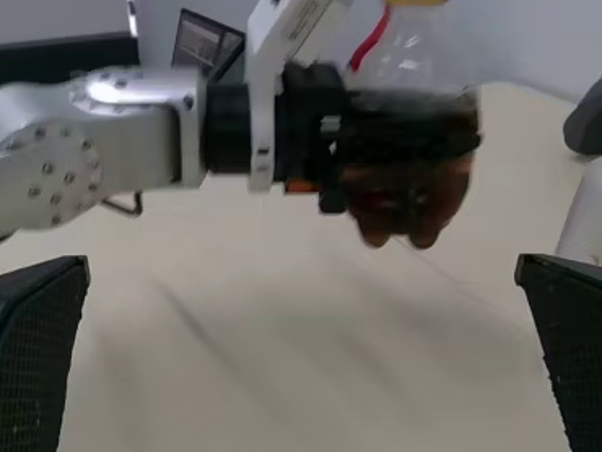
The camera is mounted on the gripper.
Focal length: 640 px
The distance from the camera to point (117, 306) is 44.5 cm.
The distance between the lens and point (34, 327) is 7.7 cm.
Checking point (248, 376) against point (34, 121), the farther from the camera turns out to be point (248, 376).
